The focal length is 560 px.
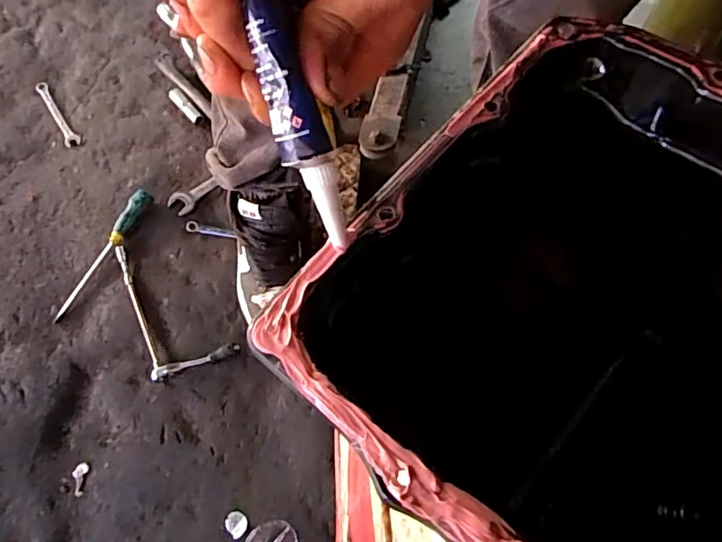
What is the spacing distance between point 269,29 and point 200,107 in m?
0.829

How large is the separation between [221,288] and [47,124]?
476 mm

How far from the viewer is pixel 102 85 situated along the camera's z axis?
101.8 centimetres

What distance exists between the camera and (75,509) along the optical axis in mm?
720

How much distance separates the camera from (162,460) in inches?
29.60

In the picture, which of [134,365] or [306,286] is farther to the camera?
[134,365]

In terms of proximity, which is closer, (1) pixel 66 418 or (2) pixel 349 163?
(1) pixel 66 418

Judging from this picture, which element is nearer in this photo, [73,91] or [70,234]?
[70,234]

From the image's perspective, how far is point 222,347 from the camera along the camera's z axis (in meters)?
0.801

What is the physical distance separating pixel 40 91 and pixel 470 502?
43.53 inches

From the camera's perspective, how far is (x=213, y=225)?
89.4cm

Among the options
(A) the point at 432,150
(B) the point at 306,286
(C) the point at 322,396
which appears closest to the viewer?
(C) the point at 322,396

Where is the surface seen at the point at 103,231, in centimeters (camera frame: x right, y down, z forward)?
(-41.9, -6.4, 88.8)

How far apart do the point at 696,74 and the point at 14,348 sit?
871 millimetres

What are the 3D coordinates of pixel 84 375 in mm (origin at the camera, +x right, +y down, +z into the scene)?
(-403, 152, 791)

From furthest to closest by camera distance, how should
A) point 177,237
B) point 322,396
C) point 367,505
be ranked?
point 177,237 > point 367,505 > point 322,396

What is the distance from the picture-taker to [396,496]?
201mm

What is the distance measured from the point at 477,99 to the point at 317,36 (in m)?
0.099

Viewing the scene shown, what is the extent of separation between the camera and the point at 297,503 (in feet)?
2.402

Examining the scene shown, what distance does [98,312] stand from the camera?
2.722 ft

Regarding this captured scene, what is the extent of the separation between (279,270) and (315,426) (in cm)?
22.2

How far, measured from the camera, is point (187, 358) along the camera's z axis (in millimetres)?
795

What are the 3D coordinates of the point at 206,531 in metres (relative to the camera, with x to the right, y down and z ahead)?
(-0.201, 0.336, 0.716)
